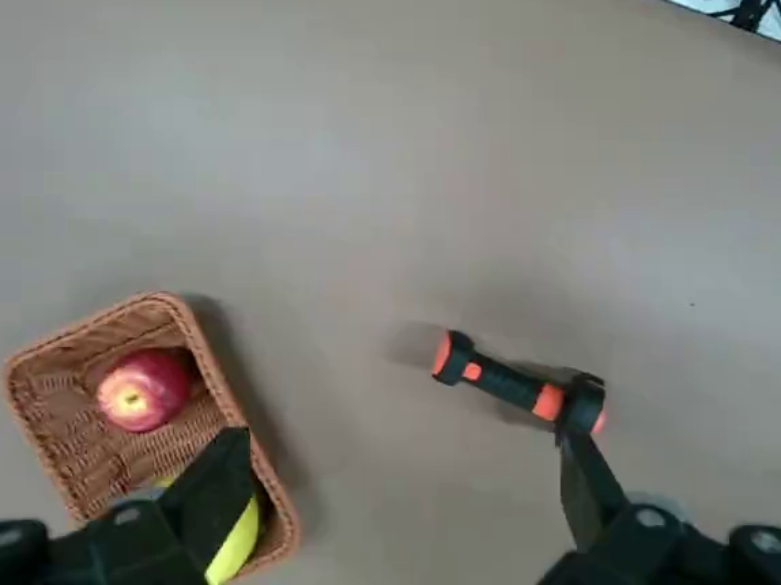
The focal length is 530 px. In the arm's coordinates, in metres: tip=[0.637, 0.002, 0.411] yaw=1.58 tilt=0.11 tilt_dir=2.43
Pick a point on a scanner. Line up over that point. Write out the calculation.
Scanner: at (520, 388)
Where the gripper would land: (409, 296)
Error right in the picture: about 0.106 m
Error up in the picture: about -0.083 m
Picture right, in the arm's axes = (cos(yaw), sin(yaw)) = (cos(1.58), sin(1.58)) = (-0.009, 1.000)
Picture up, in the arm's axes = (-sin(yaw), cos(yaw)) = (-1.000, -0.009)
Move = error right * picture right + error up * picture up = 0.106 * (-0.009, 1.000) + (-0.083) * (-1.000, -0.009) = (0.082, 0.107) m
Goal = tip + move = (0.637, 0.002) + (0.082, 0.107) = (0.719, 0.109) m
Distance to move = sqrt(0.082^2 + 0.107^2) = 0.135 m
Lined up to begin with (within 0.02 m)? 0.135 >= 0.02, so no
